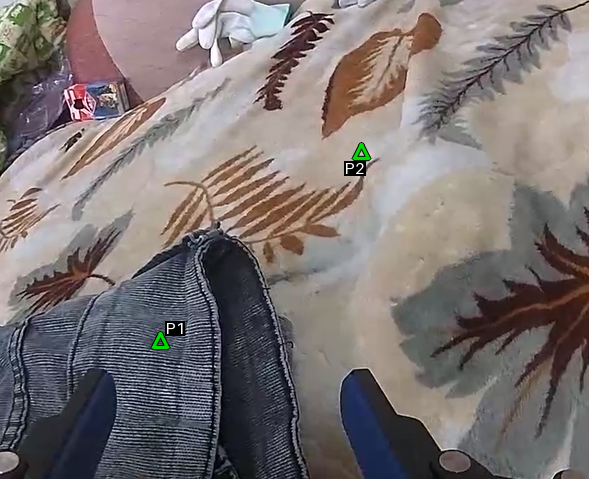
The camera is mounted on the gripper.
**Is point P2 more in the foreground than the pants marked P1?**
No.

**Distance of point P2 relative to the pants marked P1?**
17.6 cm.

